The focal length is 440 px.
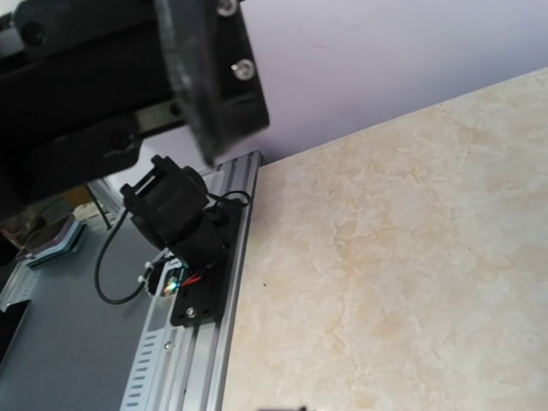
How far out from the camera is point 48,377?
54.6cm

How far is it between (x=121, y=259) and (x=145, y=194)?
25.7 centimetres

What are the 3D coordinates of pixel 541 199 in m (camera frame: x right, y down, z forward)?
(0.264, -0.006, 0.384)

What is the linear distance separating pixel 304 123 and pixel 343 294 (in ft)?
1.052

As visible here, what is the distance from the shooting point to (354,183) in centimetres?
53.6

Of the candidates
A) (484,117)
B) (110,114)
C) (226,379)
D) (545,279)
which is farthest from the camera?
(484,117)

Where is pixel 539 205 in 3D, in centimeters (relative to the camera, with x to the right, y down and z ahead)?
(26.0, 0.0, 38.0)

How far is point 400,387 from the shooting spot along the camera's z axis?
0.330 metres

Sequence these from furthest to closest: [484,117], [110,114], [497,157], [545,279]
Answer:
[484,117] > [497,157] > [545,279] > [110,114]

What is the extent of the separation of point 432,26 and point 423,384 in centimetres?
45.0

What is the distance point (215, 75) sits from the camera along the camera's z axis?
0.281ft

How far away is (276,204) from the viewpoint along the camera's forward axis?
58.3cm

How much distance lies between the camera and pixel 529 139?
1.450 ft

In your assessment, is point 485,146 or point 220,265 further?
point 220,265

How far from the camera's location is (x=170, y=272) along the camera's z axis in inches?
23.08

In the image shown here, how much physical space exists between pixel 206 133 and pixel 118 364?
50.0 cm

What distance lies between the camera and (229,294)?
497mm

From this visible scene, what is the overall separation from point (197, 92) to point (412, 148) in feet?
1.623

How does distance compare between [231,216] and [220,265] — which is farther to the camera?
[231,216]

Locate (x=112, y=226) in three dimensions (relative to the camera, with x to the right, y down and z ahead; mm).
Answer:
(-280, 37, 755)

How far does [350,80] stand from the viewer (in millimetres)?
606

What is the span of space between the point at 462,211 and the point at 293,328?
8.20 inches

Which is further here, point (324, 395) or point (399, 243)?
point (399, 243)
